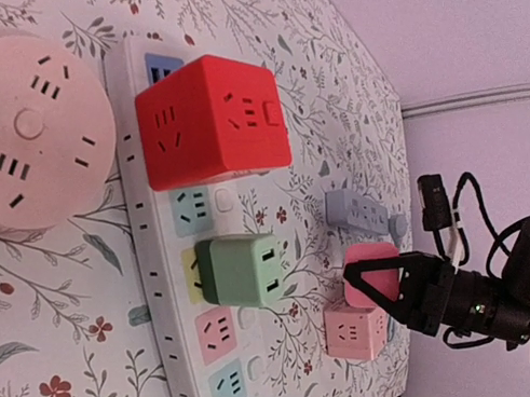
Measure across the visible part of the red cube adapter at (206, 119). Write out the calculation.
Real size ~ 7.8 cm
Endpoints: (141, 132), (280, 105)
Size in the image = sqrt((280 - 141)**2 + (132 - 105)**2) = 142 px
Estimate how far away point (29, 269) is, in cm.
17.8
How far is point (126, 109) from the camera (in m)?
0.20
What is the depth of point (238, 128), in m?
0.17
